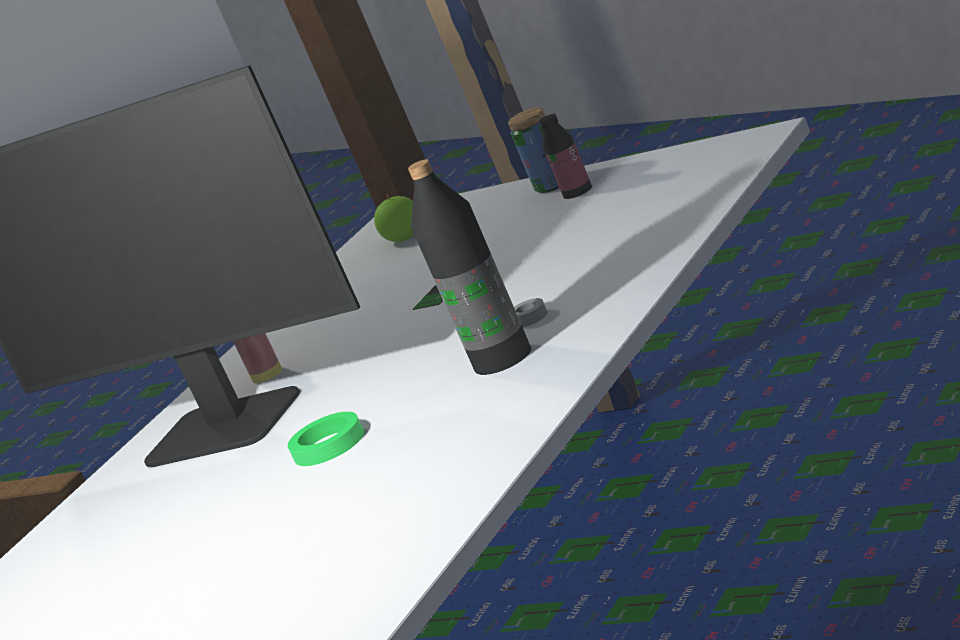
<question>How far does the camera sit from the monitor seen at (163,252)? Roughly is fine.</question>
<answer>I'd estimate 3.0 m.</answer>
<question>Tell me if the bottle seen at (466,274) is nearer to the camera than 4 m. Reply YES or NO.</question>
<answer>YES</answer>
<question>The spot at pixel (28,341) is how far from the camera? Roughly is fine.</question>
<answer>Roughly 3.2 m from the viewpoint.</answer>
